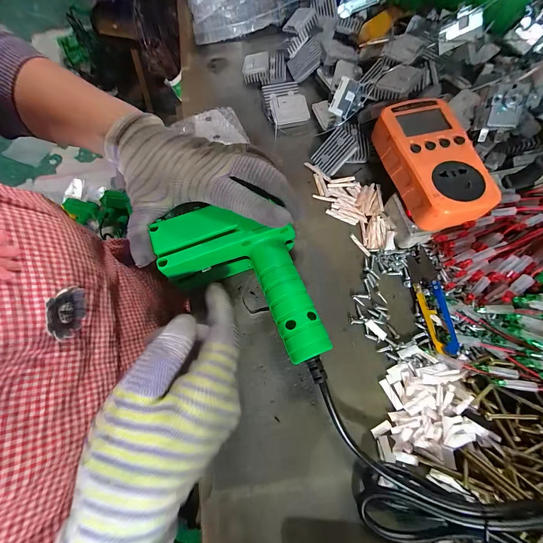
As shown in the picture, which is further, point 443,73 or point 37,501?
point 443,73

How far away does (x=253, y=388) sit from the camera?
0.22 m

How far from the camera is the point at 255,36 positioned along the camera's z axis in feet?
1.22

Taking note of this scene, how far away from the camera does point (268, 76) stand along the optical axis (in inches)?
12.91

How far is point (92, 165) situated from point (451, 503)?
161.9cm

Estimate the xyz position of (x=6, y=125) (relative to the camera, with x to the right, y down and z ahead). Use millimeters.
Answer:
(-252, -139, 234)

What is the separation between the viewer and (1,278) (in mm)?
142

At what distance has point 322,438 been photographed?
207 millimetres

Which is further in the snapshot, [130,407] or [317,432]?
[317,432]

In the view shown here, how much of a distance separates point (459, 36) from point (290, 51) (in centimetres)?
19.0

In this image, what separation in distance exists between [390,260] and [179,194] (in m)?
0.21

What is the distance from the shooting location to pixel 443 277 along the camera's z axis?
23.4 cm

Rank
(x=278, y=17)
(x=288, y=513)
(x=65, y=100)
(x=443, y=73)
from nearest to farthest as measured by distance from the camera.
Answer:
(x=288, y=513) → (x=65, y=100) → (x=443, y=73) → (x=278, y=17)

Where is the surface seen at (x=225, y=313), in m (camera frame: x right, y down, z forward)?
(-0.033, 0.030, 0.176)

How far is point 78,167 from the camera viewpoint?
121.9 cm

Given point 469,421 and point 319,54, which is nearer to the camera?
point 469,421

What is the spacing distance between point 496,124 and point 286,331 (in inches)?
10.90

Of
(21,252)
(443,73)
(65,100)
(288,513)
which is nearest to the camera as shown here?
(21,252)

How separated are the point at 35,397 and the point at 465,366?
0.32 metres

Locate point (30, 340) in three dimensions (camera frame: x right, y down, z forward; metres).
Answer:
(-0.142, 0.040, 0.145)

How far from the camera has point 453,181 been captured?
211 millimetres

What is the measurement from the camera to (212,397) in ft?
0.45

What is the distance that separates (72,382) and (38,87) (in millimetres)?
247
